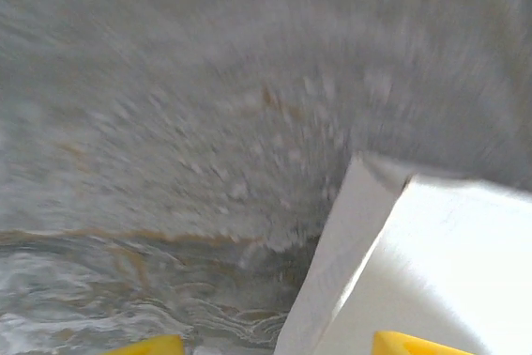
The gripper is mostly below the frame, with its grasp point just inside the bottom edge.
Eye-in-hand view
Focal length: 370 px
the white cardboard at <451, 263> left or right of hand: Right
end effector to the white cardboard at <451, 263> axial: 2.0 inches
